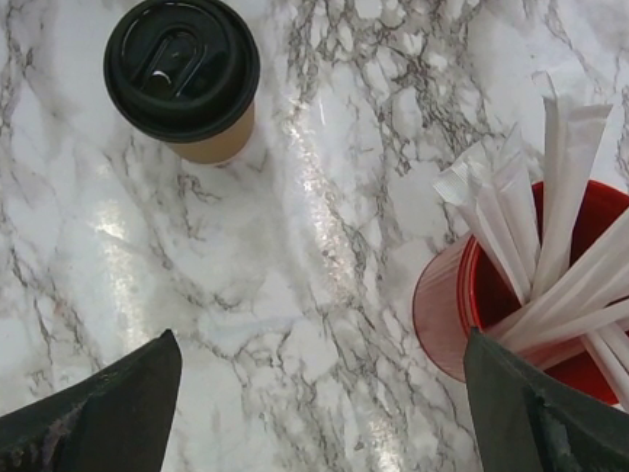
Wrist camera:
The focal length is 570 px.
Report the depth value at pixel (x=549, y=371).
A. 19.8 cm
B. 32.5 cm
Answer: B.
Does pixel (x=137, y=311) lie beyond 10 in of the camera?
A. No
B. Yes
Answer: B.
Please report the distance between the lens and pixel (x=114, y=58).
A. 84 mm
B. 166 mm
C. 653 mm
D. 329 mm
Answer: D.
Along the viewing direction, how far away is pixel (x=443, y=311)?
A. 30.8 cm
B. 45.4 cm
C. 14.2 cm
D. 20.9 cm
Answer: A.
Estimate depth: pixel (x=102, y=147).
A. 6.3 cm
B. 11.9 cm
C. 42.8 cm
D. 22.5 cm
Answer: C.
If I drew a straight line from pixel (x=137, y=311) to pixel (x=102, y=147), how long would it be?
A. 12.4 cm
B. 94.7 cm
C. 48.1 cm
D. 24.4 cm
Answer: A.
